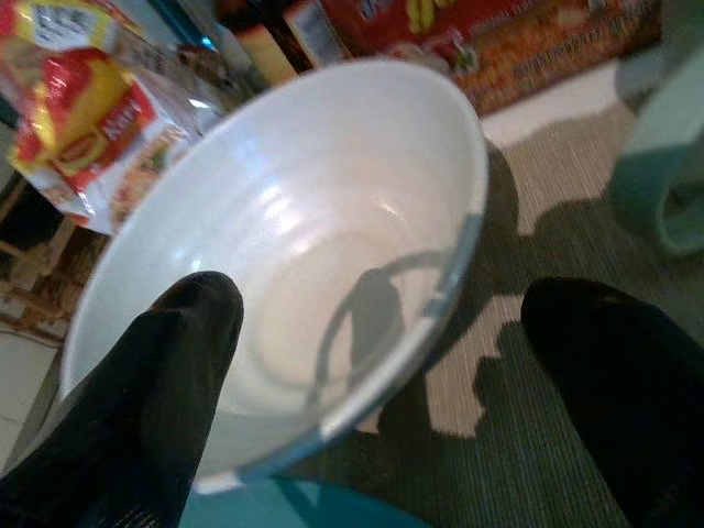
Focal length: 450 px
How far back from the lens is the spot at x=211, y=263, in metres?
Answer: 0.206 m
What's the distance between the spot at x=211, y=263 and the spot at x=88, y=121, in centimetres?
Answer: 10.7 cm
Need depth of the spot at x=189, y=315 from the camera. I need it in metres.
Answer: 0.079 m
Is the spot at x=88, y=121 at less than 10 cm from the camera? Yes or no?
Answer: No
